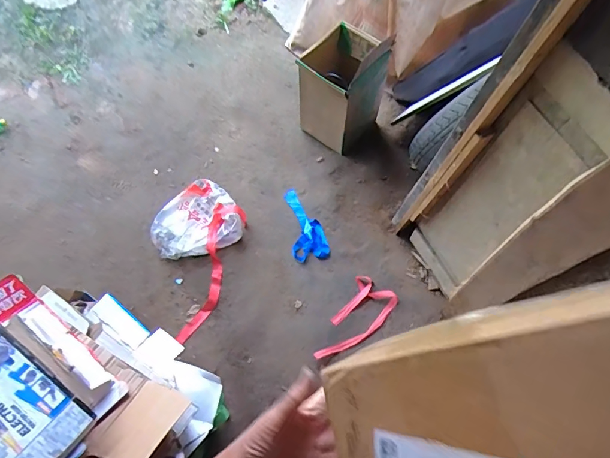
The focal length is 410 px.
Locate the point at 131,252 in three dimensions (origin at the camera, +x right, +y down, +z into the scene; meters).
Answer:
(-0.586, 0.080, 1.380)

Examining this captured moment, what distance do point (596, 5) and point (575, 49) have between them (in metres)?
0.067

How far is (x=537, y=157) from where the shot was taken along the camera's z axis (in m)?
0.781

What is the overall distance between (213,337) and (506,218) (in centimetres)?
89.4

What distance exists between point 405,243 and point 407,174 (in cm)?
31.6

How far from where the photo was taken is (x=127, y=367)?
1055 millimetres

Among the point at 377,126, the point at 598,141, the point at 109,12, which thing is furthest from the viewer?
the point at 109,12

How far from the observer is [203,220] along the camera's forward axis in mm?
1398

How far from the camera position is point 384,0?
1.483 m

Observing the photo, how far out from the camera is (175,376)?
112.5cm

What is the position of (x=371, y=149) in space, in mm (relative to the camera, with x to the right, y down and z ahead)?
(264, -313, 1611)

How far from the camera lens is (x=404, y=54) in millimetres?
1583

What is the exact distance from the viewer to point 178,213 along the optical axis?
4.481ft

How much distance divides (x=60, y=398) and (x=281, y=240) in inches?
30.18

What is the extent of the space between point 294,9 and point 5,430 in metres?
1.920

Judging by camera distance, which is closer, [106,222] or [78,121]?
[106,222]

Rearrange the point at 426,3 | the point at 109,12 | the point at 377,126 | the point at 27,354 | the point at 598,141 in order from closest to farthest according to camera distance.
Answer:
the point at 598,141 < the point at 27,354 < the point at 426,3 < the point at 377,126 < the point at 109,12

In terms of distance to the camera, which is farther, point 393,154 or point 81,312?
point 393,154

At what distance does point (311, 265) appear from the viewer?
4.526 feet

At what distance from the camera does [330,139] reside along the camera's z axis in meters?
1.568

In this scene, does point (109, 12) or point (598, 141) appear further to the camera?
point (109, 12)

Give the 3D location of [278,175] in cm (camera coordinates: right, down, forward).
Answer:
(-10.3, -20.6, 157.2)

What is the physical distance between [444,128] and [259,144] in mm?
719
